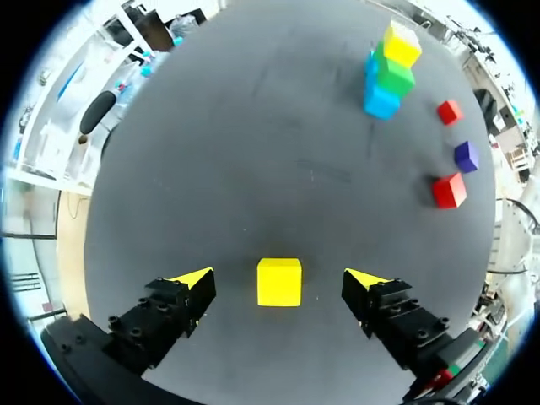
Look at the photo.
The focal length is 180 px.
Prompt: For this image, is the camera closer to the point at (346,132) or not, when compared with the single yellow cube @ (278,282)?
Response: No.

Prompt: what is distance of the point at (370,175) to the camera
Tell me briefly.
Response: Roughly 147mm.

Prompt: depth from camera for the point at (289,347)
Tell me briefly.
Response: 132mm.

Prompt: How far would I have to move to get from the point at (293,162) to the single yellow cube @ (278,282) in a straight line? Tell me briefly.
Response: The distance is about 98mm.

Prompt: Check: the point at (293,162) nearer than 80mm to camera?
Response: No.

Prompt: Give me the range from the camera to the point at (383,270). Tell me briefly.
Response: Roughly 137mm.

